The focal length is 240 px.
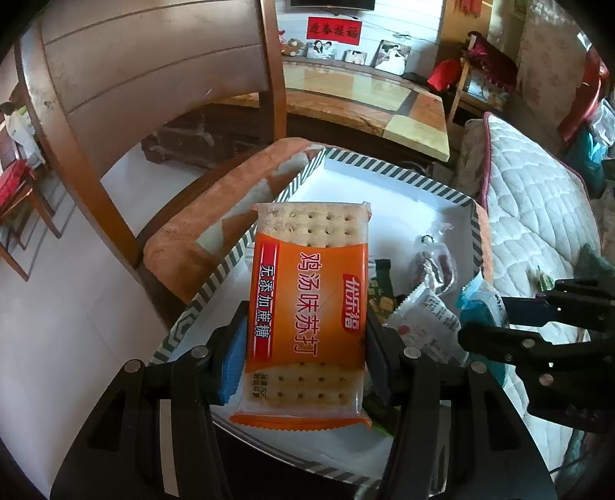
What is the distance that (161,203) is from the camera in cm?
95.2

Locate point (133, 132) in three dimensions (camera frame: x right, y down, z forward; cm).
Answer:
(-19.0, -13.2, 18.7)

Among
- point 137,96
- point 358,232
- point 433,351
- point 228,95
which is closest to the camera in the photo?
point 358,232

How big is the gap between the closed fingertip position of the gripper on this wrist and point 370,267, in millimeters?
106

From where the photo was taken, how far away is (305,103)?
1.768 feet

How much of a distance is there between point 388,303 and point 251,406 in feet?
0.475

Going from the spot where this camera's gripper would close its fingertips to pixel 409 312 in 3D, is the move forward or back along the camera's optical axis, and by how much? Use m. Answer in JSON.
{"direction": "forward", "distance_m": 0.026}

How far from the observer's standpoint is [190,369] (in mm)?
65

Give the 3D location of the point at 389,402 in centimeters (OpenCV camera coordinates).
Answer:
(2.9, 5.1, 6.4)

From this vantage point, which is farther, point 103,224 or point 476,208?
point 476,208

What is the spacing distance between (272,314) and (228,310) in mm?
107

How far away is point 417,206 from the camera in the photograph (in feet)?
0.952

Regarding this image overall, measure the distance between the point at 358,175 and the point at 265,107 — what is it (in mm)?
206

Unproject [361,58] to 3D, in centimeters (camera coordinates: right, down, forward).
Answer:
(46.0, -157.7, 142.3)

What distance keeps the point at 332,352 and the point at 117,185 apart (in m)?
1.574

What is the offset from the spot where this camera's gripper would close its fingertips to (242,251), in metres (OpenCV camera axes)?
(-0.055, -0.035, 0.073)

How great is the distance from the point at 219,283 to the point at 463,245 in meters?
0.275

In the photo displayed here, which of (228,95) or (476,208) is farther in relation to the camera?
(228,95)

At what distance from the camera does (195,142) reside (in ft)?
2.706

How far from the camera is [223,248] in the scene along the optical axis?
9.63 inches

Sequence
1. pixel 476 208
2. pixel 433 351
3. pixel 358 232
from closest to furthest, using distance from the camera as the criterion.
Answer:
pixel 358 232
pixel 433 351
pixel 476 208

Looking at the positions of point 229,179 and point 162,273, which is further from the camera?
point 229,179

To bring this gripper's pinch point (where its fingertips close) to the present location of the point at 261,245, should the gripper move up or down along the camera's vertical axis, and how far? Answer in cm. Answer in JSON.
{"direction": "up", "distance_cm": 3.8}

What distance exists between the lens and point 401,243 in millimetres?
249

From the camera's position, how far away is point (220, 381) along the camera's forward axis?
66 millimetres

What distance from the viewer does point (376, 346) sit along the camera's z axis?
0.278 feet

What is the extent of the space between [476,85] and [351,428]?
1630mm
